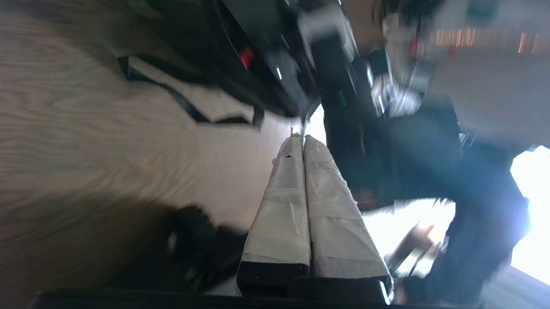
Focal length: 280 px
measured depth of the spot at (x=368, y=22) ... 90.7 cm
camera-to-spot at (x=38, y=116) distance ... 39.4 cm
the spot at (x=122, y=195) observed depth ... 52.9 cm
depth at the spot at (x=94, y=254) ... 53.3 cm
